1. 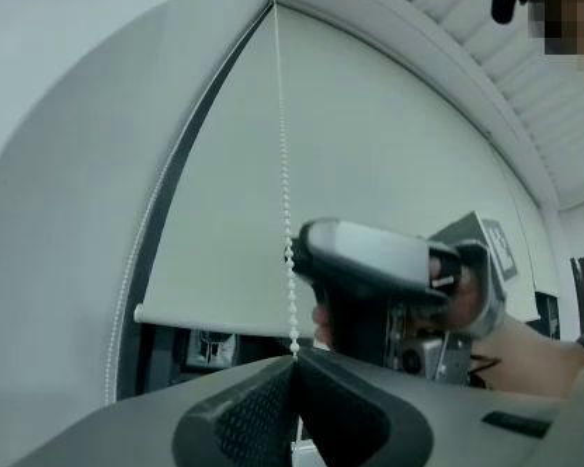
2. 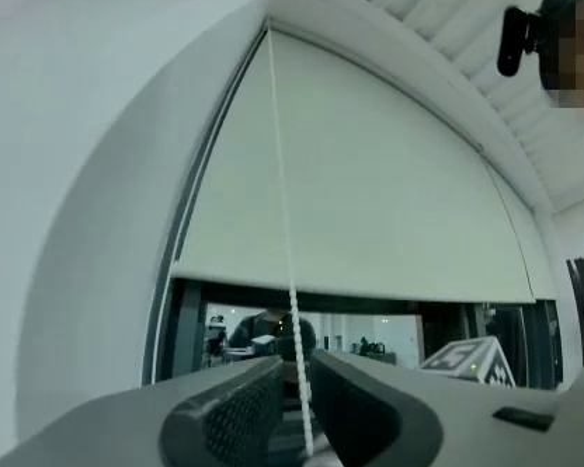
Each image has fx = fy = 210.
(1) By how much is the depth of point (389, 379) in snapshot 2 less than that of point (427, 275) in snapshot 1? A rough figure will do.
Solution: 56 millimetres
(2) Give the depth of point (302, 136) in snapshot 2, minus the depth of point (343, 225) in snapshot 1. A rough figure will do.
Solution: 349 millimetres
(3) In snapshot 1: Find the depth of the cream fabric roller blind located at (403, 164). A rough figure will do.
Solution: around 490 millimetres
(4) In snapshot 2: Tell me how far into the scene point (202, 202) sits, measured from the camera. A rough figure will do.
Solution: around 316 millimetres
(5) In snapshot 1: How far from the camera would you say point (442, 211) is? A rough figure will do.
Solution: around 489 millimetres
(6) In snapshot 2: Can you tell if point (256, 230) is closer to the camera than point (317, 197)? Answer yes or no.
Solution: yes
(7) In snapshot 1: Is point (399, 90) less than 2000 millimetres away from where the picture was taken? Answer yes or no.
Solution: yes
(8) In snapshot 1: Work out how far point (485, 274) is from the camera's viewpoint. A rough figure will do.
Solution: around 122 millimetres
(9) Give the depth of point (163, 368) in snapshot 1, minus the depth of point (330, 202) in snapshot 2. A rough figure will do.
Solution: -173 millimetres
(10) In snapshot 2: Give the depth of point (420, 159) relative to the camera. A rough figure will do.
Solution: around 677 millimetres
